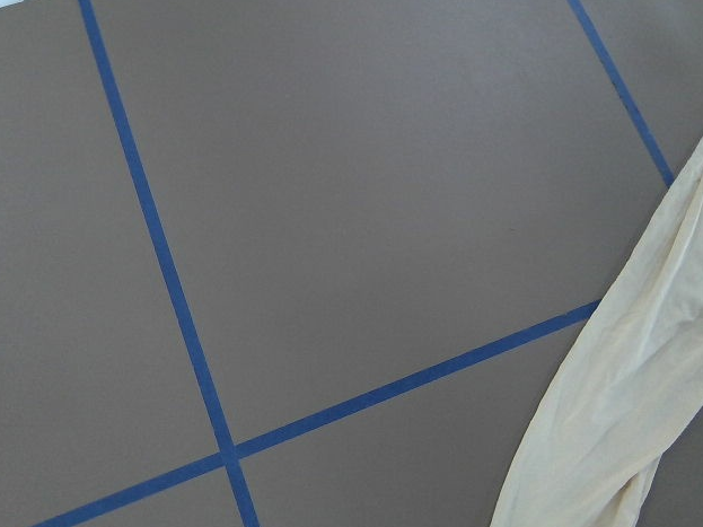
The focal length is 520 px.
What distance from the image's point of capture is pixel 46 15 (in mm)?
427

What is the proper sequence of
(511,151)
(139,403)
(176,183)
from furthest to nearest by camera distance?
1. (511,151)
2. (176,183)
3. (139,403)

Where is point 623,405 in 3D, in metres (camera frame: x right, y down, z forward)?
(0.199, 0.104, 0.384)

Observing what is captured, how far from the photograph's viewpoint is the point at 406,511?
362 millimetres

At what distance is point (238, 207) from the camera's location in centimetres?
40.2

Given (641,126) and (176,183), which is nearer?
(176,183)

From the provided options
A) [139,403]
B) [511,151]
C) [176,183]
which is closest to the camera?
[139,403]

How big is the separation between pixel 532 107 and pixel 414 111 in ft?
0.326

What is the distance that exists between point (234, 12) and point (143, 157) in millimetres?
146

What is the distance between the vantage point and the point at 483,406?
38.2 centimetres

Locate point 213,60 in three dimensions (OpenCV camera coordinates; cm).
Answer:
(-11.2, -16.6, 42.8)

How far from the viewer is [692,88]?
1.493 ft

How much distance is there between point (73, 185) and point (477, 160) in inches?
12.39

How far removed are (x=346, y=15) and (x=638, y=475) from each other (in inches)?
16.66

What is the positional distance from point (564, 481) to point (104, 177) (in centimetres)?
40.5

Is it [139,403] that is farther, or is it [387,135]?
[387,135]

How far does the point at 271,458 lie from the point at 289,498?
0.029 m

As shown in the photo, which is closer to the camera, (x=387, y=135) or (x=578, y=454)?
(x=578, y=454)

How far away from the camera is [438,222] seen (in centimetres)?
41.1

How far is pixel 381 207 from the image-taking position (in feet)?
1.347

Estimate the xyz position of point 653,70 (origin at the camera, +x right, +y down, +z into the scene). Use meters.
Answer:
(0.263, -0.168, 0.456)

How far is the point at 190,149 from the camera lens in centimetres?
41.0

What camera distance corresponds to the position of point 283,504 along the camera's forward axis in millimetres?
358
